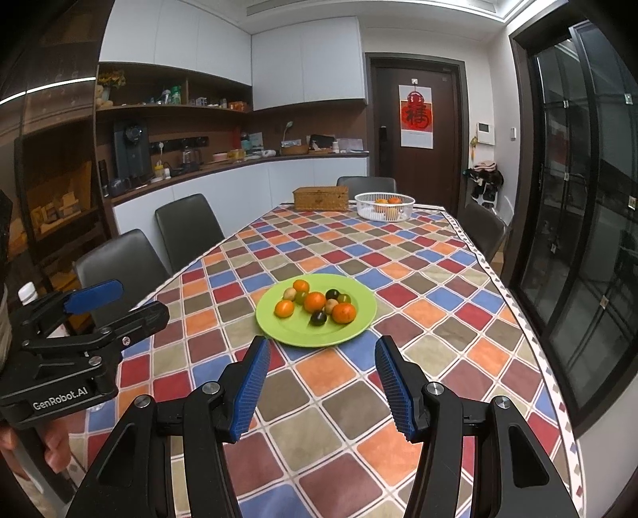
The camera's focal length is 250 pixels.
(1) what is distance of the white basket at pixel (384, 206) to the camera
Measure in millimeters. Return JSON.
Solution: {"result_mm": 884}
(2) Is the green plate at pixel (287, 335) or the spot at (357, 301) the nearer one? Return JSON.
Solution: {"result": "green plate at pixel (287, 335)"}
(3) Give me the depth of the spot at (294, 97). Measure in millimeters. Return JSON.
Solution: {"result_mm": 1710}
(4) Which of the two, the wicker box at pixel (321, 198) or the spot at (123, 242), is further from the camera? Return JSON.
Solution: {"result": "wicker box at pixel (321, 198)"}
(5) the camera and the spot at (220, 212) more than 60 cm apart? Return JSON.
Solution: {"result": true}
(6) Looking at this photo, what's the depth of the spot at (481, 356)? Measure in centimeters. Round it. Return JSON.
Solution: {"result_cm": 32}
